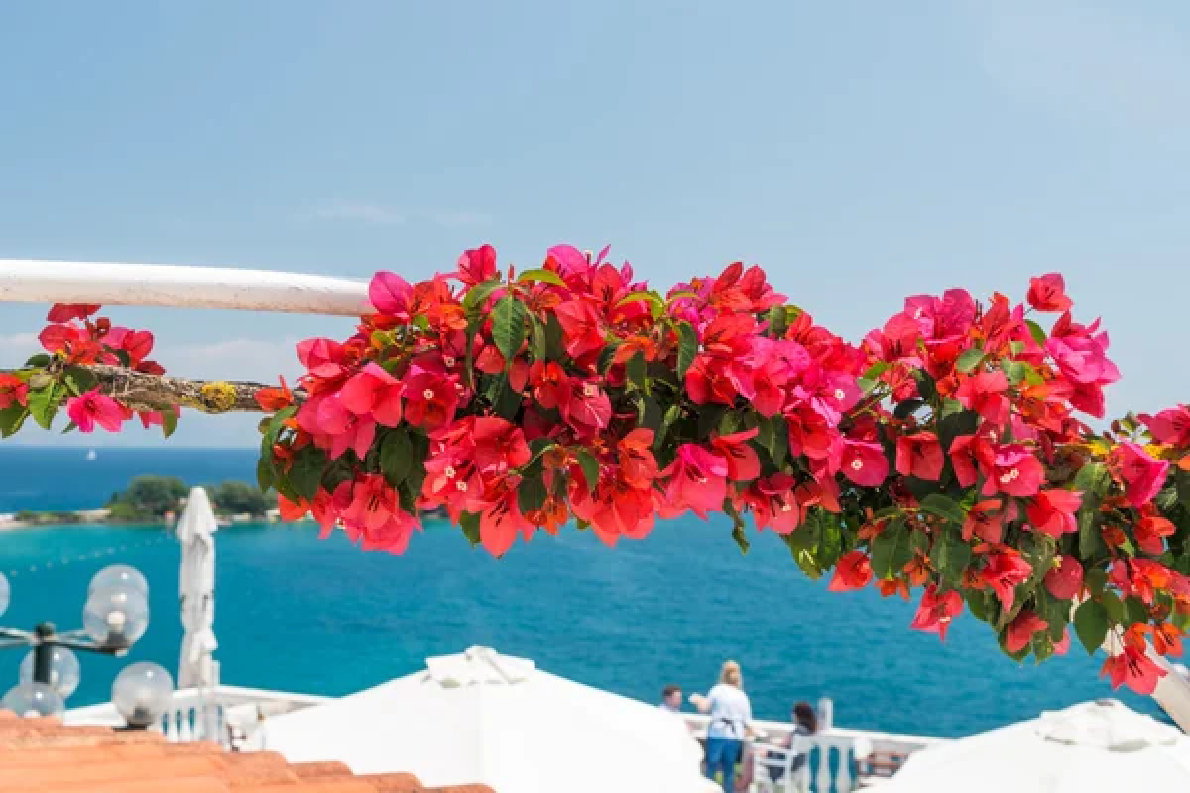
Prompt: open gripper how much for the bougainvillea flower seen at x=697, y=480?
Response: About 4.8 centimeters

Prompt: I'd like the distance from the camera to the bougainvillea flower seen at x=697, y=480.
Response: About 107.9 centimeters

